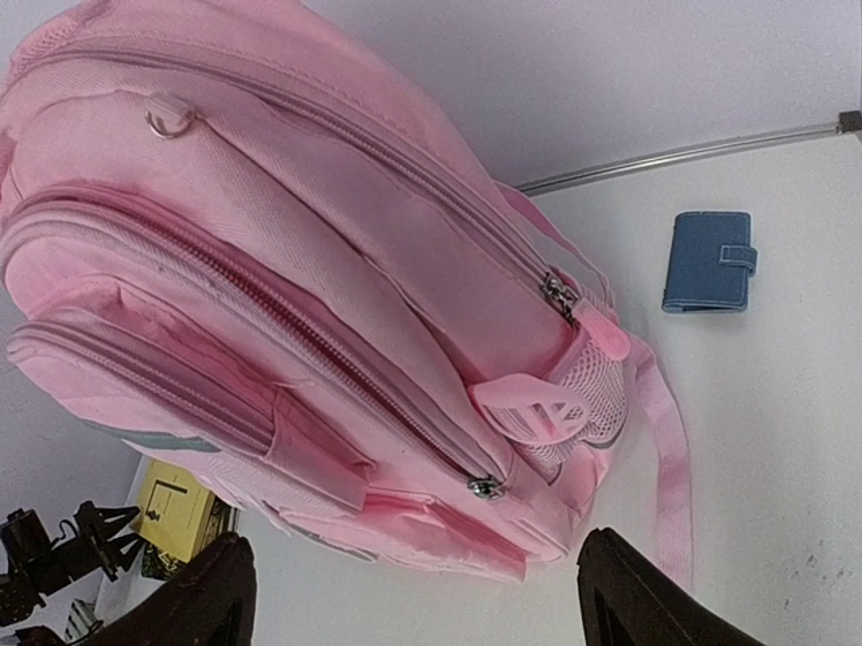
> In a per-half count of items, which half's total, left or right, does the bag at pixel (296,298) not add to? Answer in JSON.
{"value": "right"}
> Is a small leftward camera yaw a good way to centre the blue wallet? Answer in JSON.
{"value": "no"}
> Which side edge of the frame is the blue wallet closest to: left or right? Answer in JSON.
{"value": "right"}
